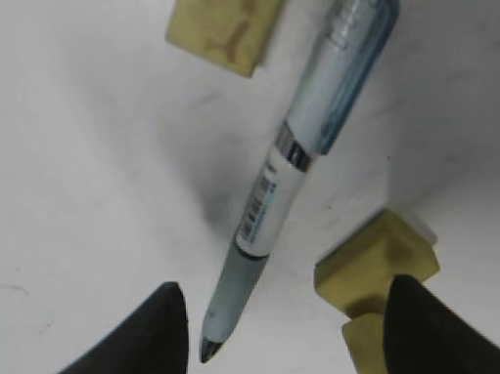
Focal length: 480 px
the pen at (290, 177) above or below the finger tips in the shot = above
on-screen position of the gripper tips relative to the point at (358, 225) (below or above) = below
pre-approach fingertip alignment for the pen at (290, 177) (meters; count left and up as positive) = -0.002, +0.027
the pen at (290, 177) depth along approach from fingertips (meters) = 0.029
